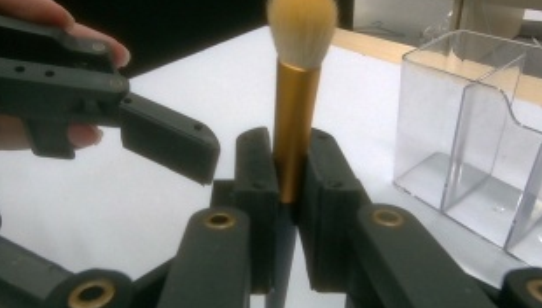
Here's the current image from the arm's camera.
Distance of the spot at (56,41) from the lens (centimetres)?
13.7 centimetres
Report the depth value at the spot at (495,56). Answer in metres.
0.243 metres
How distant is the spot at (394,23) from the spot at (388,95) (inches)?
81.5 inches
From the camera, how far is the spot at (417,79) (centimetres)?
22.8 centimetres
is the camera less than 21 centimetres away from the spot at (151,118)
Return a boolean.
true
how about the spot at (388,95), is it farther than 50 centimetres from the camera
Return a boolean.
false
